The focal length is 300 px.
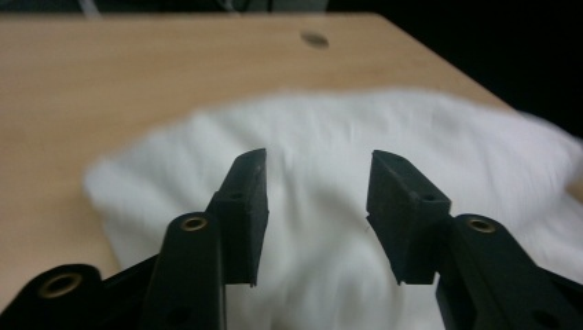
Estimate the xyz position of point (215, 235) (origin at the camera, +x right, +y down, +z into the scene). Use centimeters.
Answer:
(-1.7, 1.5, 6.6)

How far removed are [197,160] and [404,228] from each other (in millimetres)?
217

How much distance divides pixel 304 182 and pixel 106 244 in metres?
0.16

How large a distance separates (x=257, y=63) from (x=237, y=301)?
31.0cm

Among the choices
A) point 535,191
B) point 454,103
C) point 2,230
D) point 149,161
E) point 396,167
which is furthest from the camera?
point 454,103

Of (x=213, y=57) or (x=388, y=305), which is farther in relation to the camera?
(x=213, y=57)

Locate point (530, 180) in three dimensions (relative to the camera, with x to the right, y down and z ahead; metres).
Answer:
(0.277, 0.018, 0.344)

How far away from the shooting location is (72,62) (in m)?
0.32

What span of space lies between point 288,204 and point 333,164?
71mm

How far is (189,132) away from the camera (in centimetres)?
28.5

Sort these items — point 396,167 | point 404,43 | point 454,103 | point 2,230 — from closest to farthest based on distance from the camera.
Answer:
point 396,167, point 2,230, point 454,103, point 404,43

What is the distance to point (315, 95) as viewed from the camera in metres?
0.38

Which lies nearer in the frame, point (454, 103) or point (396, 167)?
point (396, 167)

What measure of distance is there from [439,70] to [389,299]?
1.461 ft

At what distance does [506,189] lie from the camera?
1.072ft

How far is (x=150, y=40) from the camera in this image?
38.3cm

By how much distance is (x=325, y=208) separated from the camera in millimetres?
257

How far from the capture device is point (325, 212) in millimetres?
254

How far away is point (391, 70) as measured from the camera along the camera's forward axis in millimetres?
479

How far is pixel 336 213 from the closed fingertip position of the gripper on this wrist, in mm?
147

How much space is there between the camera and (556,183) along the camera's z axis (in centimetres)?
35.4

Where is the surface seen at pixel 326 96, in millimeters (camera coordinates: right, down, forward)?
(45, -87, 382)

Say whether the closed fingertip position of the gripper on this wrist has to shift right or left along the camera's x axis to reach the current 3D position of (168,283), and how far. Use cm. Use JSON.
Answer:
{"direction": "left", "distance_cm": 3.2}

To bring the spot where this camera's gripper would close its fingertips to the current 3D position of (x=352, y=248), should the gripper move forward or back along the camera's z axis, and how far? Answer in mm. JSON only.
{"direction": "forward", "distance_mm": 115}

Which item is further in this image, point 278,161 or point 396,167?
point 278,161

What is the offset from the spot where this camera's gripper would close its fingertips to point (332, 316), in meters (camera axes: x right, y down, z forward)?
(0.017, 0.094, 0.085)

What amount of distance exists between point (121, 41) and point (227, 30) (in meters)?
0.15
